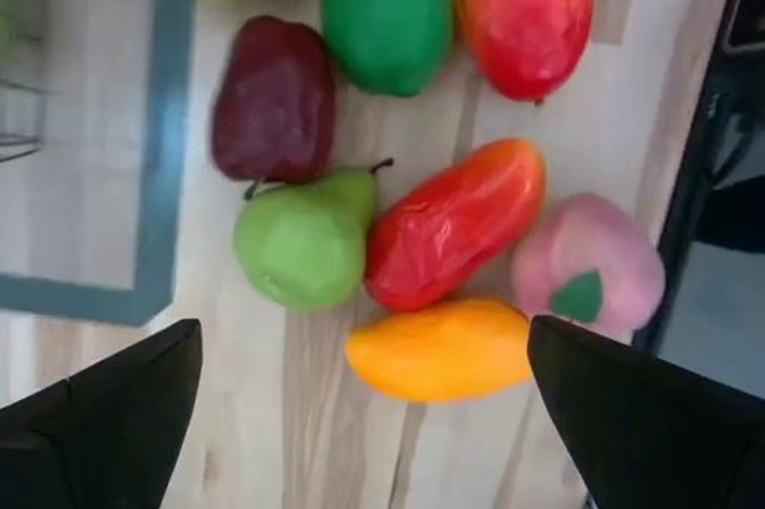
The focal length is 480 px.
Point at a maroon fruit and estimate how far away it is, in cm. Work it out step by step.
Location: (274, 98)
Endpoints: (270, 181), (279, 17)
Size in the image = √((279 - 270)² + (181 - 17)²) = 164 px
True size ≈ 8.0 cm
Depth = focal length · true size / size in the image = 480 · 8.0 / 164 = 23.4 cm
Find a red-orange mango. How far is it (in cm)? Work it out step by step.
Location: (454, 221)
Endpoints: (369, 291), (540, 154)
Size in the image = √((540 - 369)² + (291 - 154)²) = 219 px
True size ≈ 11.2 cm
Depth = focal length · true size / size in the image = 480 · 11.2 / 219 = 24.5 cm
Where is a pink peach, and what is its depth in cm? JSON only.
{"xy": [590, 264], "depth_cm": 23.6}
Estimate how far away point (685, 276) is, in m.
0.30
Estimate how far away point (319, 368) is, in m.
0.32
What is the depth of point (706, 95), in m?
0.28
